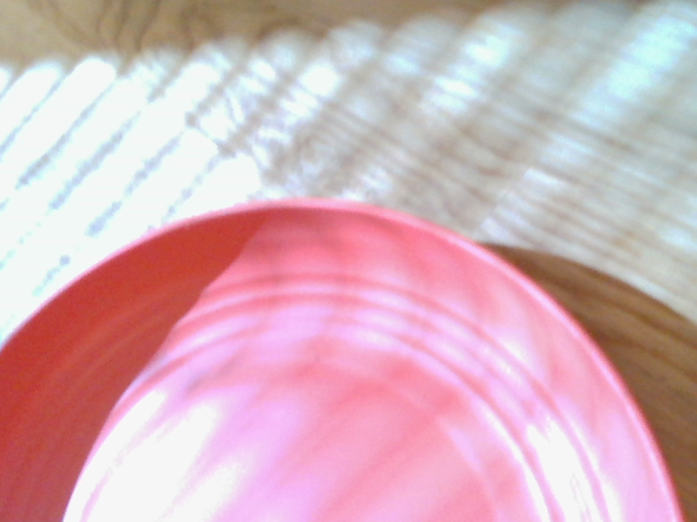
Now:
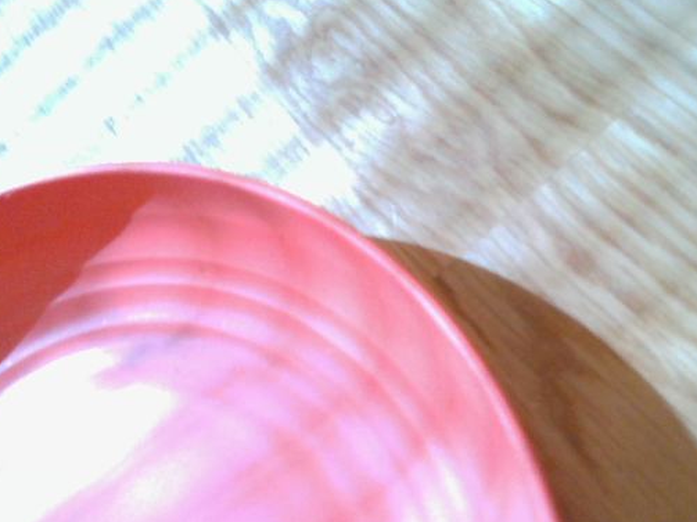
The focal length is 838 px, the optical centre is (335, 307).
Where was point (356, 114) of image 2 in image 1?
[340, 193]
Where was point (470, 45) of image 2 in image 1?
[417, 133]
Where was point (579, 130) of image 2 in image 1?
[505, 178]
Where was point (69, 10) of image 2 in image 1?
[108, 156]
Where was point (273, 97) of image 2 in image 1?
[276, 191]
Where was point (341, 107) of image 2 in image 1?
[327, 190]
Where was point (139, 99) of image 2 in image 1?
[170, 210]
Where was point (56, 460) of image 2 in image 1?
[132, 491]
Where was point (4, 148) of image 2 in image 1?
[64, 264]
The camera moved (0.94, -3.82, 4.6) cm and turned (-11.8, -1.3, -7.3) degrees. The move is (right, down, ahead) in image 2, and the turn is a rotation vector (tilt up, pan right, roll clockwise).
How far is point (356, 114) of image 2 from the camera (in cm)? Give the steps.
Match in image 1: (340, 193)
Lens distortion: small
Without the rotation = (340, 193) rotated by (11.8, 1.3, 7.3) degrees = (386, 13)
Disparity in y = 13 - 114 = -101 px
Pixels from centre = 13 - 307 = -294 px
Depth = (focal length * move down - pixels from centre * move ahead) / disparity = (838 * (-3.82) - (-294) * 4.6) / (-101) = (-3201.16 - (-1352.4)) / (-101) = -1848.76 / (-101) = 18.3 cm
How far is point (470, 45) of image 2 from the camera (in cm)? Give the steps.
Match in image 1: (417, 133)
Lens distortion: small
Without the rotation = (417, 133) rotated by (11.8, 1.3, 7.3) degrees = (477, -44)
Disparity in y = -44 - 45 = -89 px
Pixels from centre = -44 - 307 = -351 px
Depth = (focal length * move down - pixels from centre * move ahead) / disparity = (838 * (-3.82) - (-351) * 4.6) / (-89) = (-3201.16 - (-1614.6)) / (-89) = -1586.56 / (-89) = 17.8 cm
